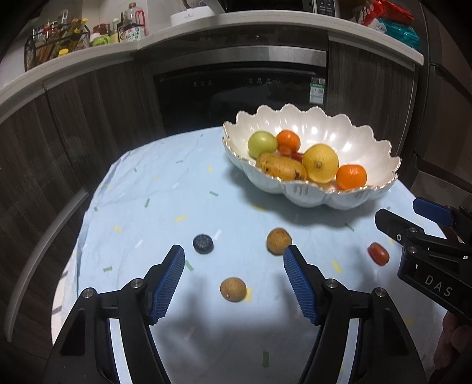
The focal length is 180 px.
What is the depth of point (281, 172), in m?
0.22
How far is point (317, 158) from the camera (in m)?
0.20
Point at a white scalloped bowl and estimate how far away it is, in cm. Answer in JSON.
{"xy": [363, 142], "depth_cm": 26.5}
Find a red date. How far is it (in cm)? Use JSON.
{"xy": [378, 254], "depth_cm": 14.6}
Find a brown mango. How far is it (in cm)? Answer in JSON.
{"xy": [280, 170], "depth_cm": 21.7}
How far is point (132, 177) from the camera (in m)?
0.29
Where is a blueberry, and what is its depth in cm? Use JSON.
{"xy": [203, 244], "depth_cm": 18.1}
